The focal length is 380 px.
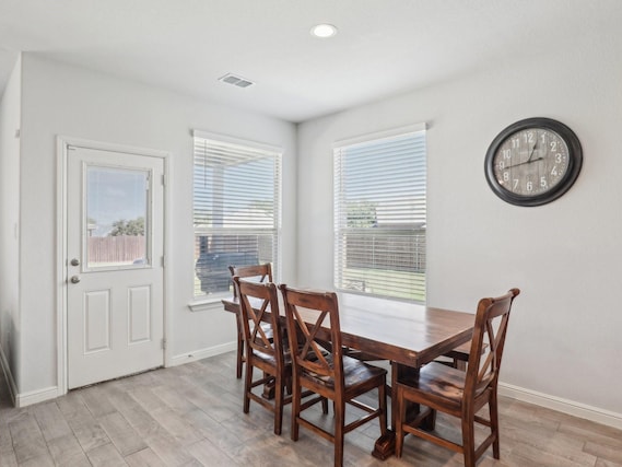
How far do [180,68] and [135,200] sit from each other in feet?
4.00

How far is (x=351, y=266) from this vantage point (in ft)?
14.0

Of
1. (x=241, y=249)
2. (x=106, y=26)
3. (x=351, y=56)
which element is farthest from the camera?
(x=241, y=249)

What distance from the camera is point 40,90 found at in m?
2.90

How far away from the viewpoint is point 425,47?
2.78 metres

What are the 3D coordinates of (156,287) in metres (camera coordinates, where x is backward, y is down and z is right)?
(-3.55, 0.50, -1.44)

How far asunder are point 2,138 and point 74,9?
2239 millimetres

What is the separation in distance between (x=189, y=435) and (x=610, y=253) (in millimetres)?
3031

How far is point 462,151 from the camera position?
3.30 metres

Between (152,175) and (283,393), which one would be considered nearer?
(283,393)

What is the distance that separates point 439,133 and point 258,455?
290 centimetres

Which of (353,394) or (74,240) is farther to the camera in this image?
(74,240)

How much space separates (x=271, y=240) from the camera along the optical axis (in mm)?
4579

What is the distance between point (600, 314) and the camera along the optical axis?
263 cm

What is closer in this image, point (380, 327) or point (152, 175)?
point (380, 327)

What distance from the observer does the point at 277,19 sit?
95.4 inches

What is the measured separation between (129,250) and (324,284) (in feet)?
6.95

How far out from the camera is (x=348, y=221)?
4.28 m

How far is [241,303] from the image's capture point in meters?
2.62

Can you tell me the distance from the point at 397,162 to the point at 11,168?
3.43 metres

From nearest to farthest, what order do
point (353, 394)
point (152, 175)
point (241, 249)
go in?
point (353, 394)
point (152, 175)
point (241, 249)

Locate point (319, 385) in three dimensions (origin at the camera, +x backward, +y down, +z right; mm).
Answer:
(-2180, 868, 50)

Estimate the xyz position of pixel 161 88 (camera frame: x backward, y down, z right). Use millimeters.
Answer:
(-3548, -1357, -1398)
